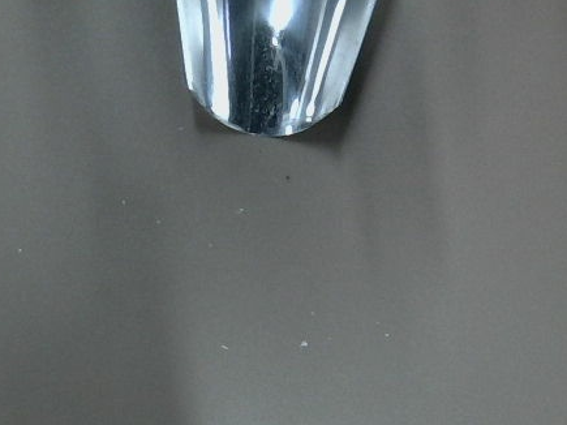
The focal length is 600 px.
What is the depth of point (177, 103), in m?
0.282
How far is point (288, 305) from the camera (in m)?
0.286
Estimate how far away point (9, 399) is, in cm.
28.9
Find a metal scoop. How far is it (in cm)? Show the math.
Location: (273, 35)
Opposite edges: (184, 52), (357, 52)
Size in pixels = 357 - 184 = 173 px
Real size ≈ 7.3 cm
Distance = focal length × real size / size in pixels = 600 × 7.3 / 173 = 25.3 cm
